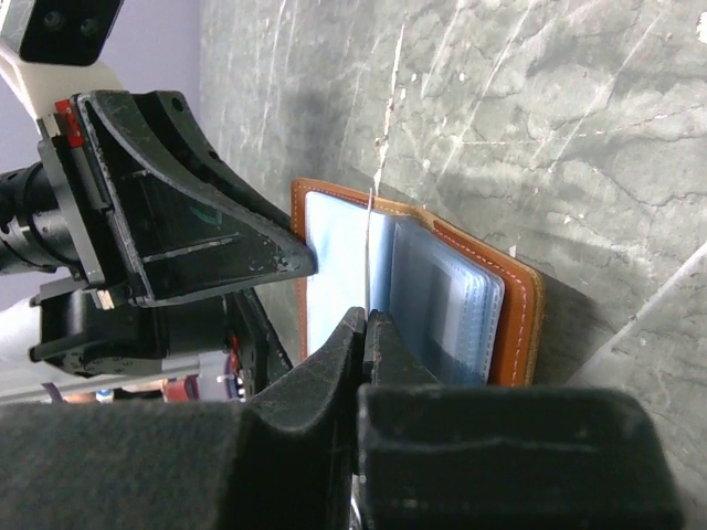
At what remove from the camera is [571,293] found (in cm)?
11.5

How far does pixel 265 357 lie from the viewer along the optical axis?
39.4 centimetres

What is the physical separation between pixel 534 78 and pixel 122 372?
0.394 metres

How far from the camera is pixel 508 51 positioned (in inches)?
5.07

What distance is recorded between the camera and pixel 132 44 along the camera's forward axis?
59.0 centimetres

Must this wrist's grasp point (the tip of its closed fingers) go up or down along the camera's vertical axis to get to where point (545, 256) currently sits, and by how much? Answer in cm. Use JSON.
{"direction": "up", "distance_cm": 2.0}

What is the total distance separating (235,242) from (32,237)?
4.18 inches

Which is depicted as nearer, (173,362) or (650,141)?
(650,141)

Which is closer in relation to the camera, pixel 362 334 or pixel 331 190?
pixel 362 334

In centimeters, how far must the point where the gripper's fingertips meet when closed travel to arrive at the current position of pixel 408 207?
5.3

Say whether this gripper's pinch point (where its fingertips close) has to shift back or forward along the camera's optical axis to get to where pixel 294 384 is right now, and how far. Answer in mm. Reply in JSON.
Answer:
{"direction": "back", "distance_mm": 61}

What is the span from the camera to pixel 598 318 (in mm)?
108

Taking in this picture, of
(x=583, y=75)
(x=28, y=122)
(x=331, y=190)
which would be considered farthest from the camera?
(x=28, y=122)

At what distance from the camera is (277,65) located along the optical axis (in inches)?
12.64

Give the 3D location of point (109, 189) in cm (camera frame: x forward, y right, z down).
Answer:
(22.5, -11.0, -3.4)

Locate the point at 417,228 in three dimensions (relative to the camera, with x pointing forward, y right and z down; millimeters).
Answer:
(165, 22, -13)

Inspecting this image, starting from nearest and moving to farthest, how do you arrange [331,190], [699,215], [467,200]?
[699,215] < [467,200] < [331,190]

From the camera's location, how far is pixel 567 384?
0.118 m

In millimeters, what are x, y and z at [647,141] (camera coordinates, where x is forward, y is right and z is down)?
(94, 61, -26)

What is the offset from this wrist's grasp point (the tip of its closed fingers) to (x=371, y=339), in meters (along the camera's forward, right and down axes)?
(-0.033, -0.001, 0.000)

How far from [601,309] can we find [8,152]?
681 millimetres

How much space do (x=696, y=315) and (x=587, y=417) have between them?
0.246 ft

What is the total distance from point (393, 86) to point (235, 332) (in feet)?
1.032

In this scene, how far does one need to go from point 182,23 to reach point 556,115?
605 millimetres

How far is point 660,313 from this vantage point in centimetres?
9.4

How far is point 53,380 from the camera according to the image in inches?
15.54

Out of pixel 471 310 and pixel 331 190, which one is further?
pixel 331 190
